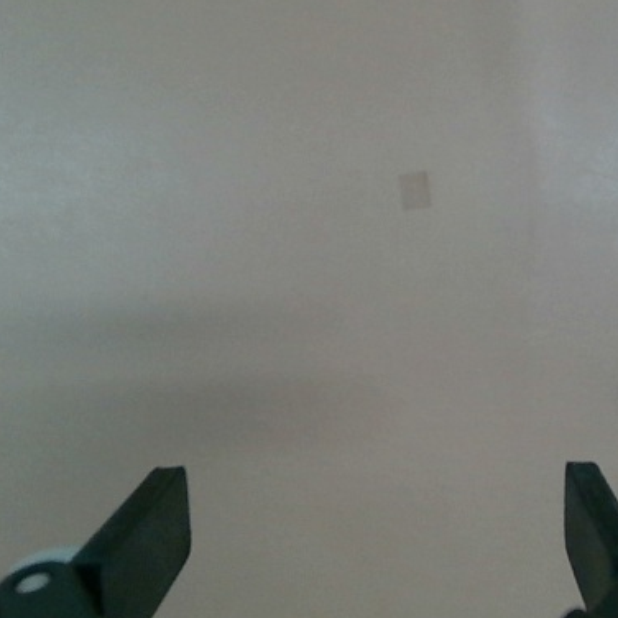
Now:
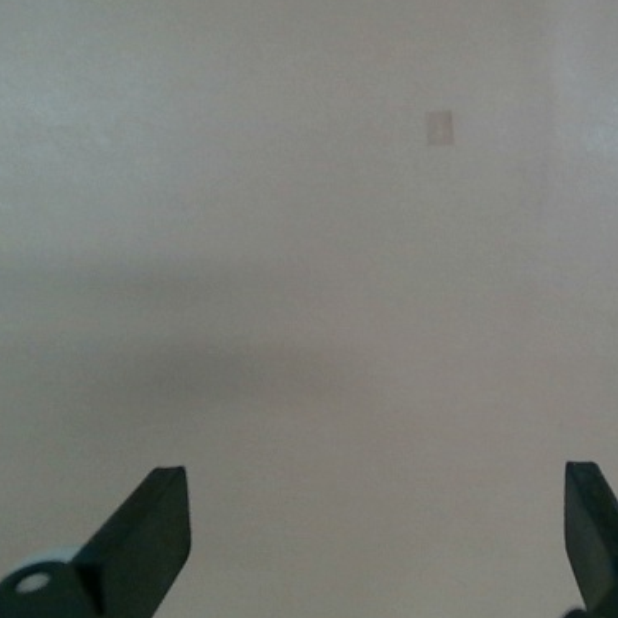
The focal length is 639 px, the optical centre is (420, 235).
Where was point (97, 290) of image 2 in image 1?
[56, 391]
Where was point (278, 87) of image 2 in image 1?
[239, 160]
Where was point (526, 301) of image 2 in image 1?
[523, 369]
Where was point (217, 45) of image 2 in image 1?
[171, 119]
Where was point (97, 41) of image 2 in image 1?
[42, 125]
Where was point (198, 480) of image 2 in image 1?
[178, 594]
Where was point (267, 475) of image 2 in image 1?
[254, 582]
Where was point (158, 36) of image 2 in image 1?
[107, 115]
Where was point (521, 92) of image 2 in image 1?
[500, 146]
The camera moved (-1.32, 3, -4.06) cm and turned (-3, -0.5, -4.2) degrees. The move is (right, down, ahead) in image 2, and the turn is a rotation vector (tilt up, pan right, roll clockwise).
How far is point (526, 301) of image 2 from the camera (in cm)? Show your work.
Match in image 1: (523, 369)
Lens distortion: small
Corrected for the turn = (523, 369) rotated by (3, 0.5, 4.2) degrees = (519, 342)
Shift in y = 342 − 301 = 41 px
Pixels from centre = 342 − 235 = 107 px
Depth = (focal length × move down − pixels from centre × move ahead) ÷ shift = (639 × 3 − 107 × (-4.06)) ÷ 41 = (1917 − (-434.42)) ÷ 41 = 2351.42 ÷ 41 = 57.4 cm
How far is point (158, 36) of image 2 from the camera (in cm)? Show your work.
Match in image 1: (107, 115)
Lens distortion: small
Corrected for the turn = (107, 115) rotated by (3, 0.5, 4.2) degrees = (121, 58)
Shift in x = 121 − 158 = -37 px
Pixels from centre = 121 − 420 = -299 px
Depth = (focal length × move right − pixels from centre × move ahead) ÷ shift = (639 × (-1.32) − (-299) × (-4.06)) ÷ (-37) = (-843.48 − 1213.94) ÷ (-37) = -2057.42 ÷ (-37) = 55.6 cm
